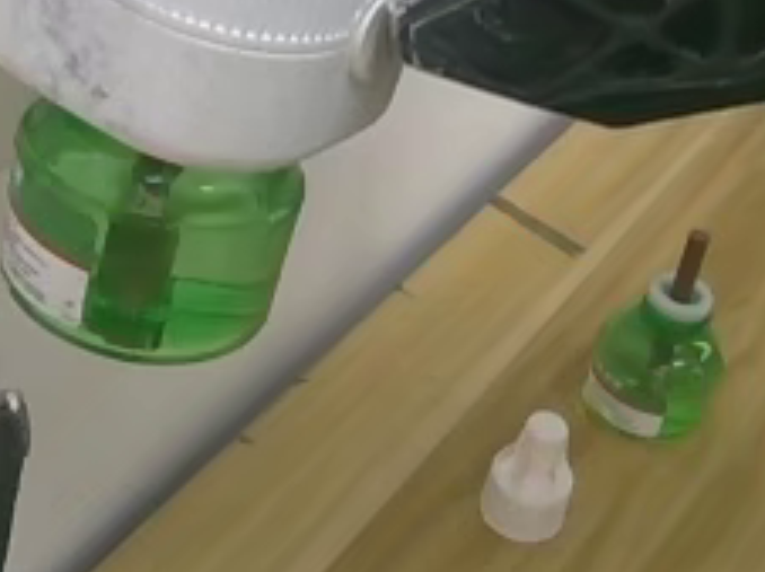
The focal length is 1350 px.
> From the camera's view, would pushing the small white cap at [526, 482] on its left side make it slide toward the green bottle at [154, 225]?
No.
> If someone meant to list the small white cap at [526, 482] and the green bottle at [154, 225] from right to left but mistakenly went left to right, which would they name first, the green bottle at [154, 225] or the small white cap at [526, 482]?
The green bottle.
